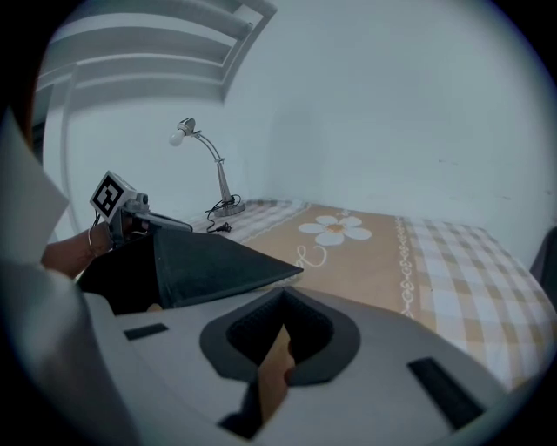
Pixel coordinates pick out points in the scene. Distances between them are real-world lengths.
The distance of point (385, 250) from point (244, 125) is about 82.3 centimeters.
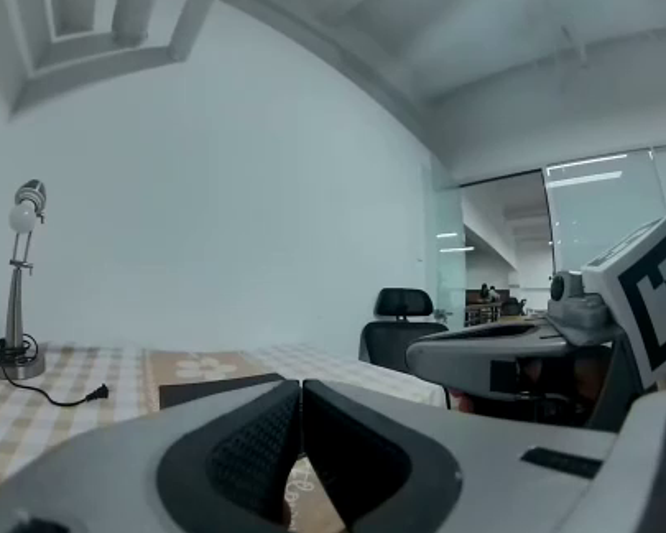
The distance of point (444, 268) from point (224, 134) is about 203.8 centimeters.
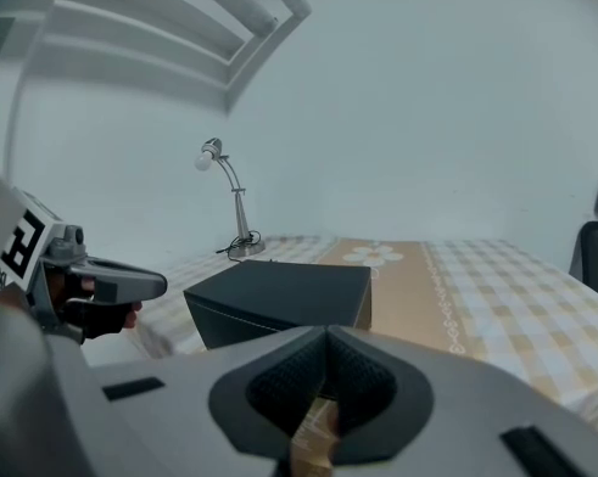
The distance of point (339, 183) from the box at (284, 297) is about 61.0 centimeters.
